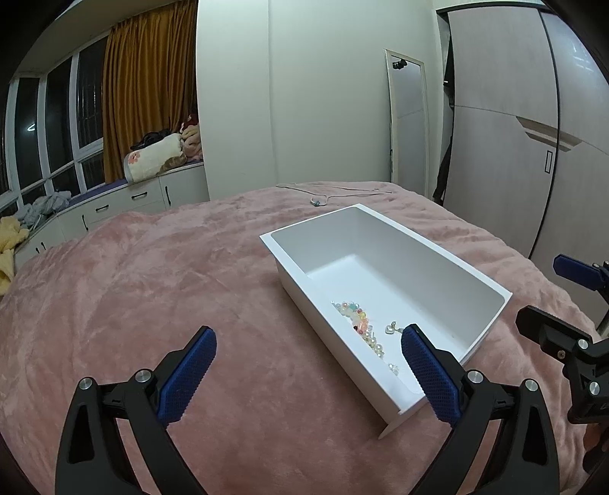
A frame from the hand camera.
(1) Quick one: depth of the white open box seen at (472, 272)?
Solution: Approx. 219 millimetres
(2) whats closer to the camera the surface at (330, 388) or the small pendant seen at (315, 201)
Solution: The surface at (330, 388)
(3) Range to the surface at (176, 83)?
Solution: Approx. 1239 millimetres
(4) i need the depth for the surface at (426, 186)
Solution: Approx. 1640 millimetres
(5) Distance of the white open box seen at (472, 272) relative to the small pendant seen at (315, 201)?
Solution: Approx. 468 millimetres
(6) What's the camera depth reading for the surface at (203, 104)?
Solution: Approx. 896 millimetres
